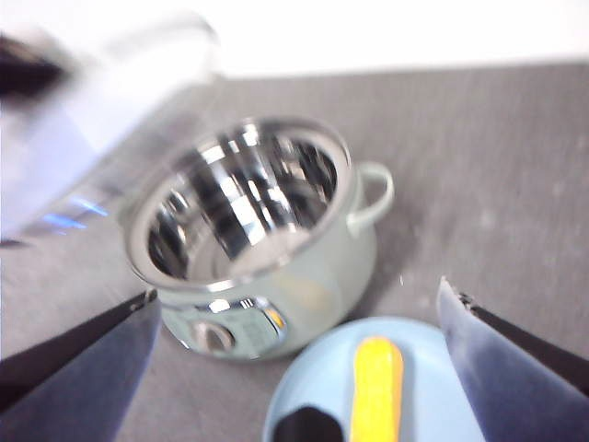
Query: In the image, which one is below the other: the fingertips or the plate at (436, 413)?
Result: In the image, the plate at (436, 413) is below the fingertips.
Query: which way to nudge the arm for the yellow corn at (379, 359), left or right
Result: The answer is right.
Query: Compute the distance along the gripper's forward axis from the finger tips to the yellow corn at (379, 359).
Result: I'd say 16.5 centimeters.
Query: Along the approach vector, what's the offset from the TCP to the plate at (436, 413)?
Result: Still 14.3 centimeters.
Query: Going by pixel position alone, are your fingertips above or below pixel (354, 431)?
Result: In the camera image, the fingertips are above pixel (354, 431).
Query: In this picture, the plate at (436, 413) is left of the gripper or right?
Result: The plate at (436, 413)? right.
